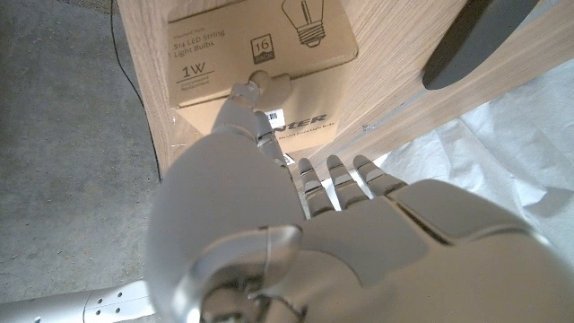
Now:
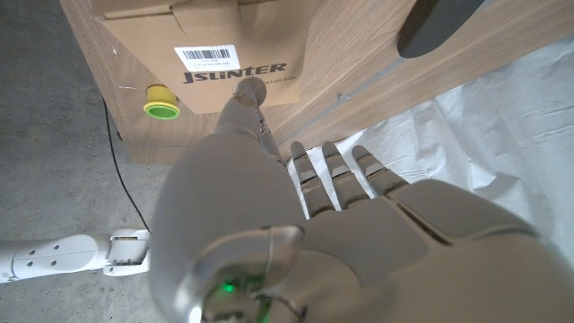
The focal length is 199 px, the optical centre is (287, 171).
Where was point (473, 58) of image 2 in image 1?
[499, 78]
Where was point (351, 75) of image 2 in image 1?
[376, 109]
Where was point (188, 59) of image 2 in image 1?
hidden
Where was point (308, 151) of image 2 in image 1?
hidden
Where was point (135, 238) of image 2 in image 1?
hidden
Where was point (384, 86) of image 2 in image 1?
[408, 113]
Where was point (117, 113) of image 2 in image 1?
[165, 166]
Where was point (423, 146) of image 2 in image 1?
[456, 165]
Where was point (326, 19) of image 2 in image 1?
[355, 69]
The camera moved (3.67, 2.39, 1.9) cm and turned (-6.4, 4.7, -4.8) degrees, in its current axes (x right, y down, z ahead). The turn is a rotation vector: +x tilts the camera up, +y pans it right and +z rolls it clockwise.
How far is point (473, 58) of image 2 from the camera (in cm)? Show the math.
In image 1: (499, 78)
Lens distortion: small, but non-square pixels can throw off triangulation
Depth by eye ≈ 40.2 cm
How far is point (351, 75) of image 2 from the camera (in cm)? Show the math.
In image 1: (376, 109)
Lens distortion: small, but non-square pixels can throw off triangulation
Depth by eye ≈ 39.5 cm
